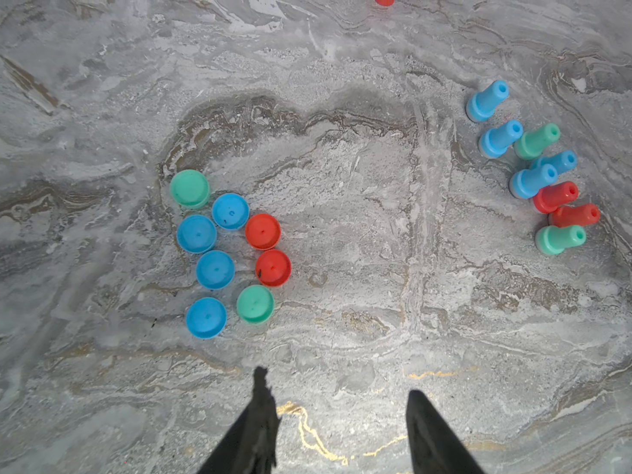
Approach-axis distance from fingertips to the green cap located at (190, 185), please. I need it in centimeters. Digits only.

14.6

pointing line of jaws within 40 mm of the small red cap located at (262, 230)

No

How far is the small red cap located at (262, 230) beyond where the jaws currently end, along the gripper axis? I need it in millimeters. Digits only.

139

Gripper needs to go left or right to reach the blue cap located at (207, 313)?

left

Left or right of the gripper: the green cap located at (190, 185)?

left

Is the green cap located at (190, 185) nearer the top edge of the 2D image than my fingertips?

Yes

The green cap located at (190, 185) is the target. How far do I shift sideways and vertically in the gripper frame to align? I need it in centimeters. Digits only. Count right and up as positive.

[-11.0, 2.7]

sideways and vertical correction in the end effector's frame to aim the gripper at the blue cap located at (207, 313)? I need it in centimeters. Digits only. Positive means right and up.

[-9.3, -4.5]

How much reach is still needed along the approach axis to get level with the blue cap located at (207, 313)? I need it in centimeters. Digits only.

9.9

